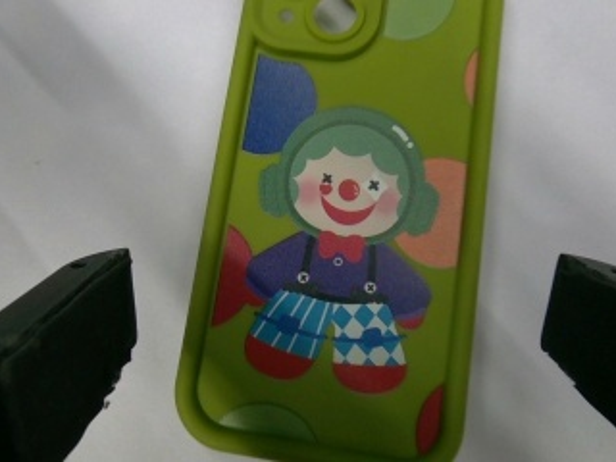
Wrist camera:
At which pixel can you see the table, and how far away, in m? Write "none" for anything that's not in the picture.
(33, 126), 0.13 m
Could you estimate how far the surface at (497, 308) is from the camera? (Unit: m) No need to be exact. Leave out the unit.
0.12
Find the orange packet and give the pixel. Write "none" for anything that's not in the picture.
none
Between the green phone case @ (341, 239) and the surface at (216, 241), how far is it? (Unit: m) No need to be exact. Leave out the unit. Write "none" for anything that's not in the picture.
0.03
